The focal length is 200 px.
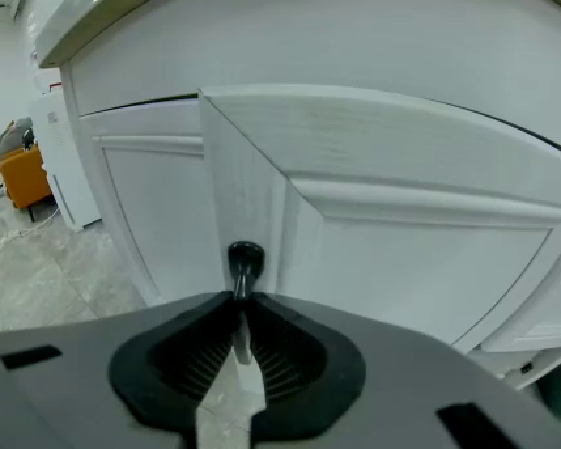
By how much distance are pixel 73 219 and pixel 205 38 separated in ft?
4.66

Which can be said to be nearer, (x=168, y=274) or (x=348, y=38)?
(x=348, y=38)

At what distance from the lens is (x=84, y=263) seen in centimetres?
69.6

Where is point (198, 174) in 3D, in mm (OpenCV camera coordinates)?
(-76, -46, 169)

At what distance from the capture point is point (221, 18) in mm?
85

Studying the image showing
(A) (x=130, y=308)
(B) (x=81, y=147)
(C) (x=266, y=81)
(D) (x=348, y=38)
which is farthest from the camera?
(A) (x=130, y=308)

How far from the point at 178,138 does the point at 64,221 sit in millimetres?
1603

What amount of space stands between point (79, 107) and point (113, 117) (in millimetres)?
104

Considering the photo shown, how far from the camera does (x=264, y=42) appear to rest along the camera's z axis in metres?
0.09

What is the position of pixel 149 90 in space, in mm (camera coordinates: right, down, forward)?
(-114, -119, 128)

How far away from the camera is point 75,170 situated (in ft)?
2.45

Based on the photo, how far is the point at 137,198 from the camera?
224 millimetres

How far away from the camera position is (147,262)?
32.3 centimetres

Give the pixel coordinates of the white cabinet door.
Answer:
[403, 198]

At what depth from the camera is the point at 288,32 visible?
0.09 m

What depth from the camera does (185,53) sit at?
10.3cm

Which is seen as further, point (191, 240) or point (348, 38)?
point (191, 240)

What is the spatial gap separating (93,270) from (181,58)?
3.431 ft
